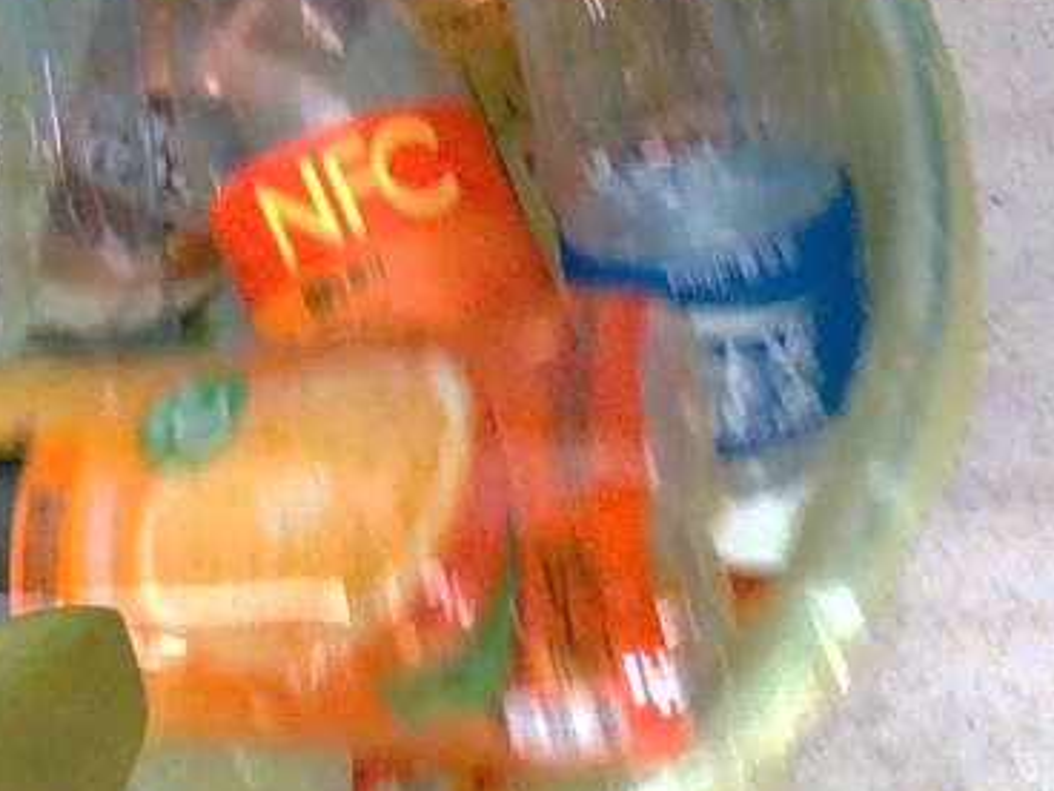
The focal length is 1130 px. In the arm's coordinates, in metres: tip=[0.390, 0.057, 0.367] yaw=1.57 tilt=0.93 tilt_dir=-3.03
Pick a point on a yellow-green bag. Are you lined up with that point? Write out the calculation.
Yellow-green bag: at (912, 290)
Going straight down, the gripper lands at: (764, 724)
Offset right in the image ≈ 0.027 m
Offset up in the image ≈ 0.065 m
Image right, in the arm's axes = (cos(yaw), sin(yaw)) = (cos(1.57), sin(1.57)) = (0.001, 1.000)
Image up, in the arm's axes = (-sin(yaw), cos(yaw)) = (-1.000, 0.001)
Move = offset right × image right + offset up × image up = 0.027 × (0.001, 1.000) + 0.065 × (-1.000, 0.001) = (-0.065, 0.027) m
Target = tip + move = (0.390, 0.057) + (-0.065, 0.027) = (0.325, 0.084) m
Distance to move = √((-0.065)² + 0.027²) = 0.070 m
Lined up (within 0.02 m)? 0.070 ≥ 0.02, so no
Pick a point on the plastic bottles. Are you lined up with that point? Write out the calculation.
Plastic bottles: at (368, 236)
Going straight down, the gripper lands at: (764, 724)
Offset right in the image ≈ -0.067 m
Offset up in the image ≈ 0.081 m
Image right, in the arm's axes = (cos(yaw), sin(yaw)) = (cos(1.57), sin(1.57)) = (0.001, 1.000)
Image up, in the arm's axes = (-sin(yaw), cos(yaw)) = (-1.000, 0.001)
Move = offset right × image right + offset up × image up = -0.067 × (0.001, 1.000) + 0.081 × (-1.000, 0.001) = (-0.081, -0.067) m
Target = tip + move = (0.390, 0.057) + (-0.081, -0.067) = (0.309, -0.010) m
Distance to move = √((-0.081)² + (-0.067)²) = 0.105 m
Lined up (within 0.02 m)? 0.105 ≥ 0.02, so no
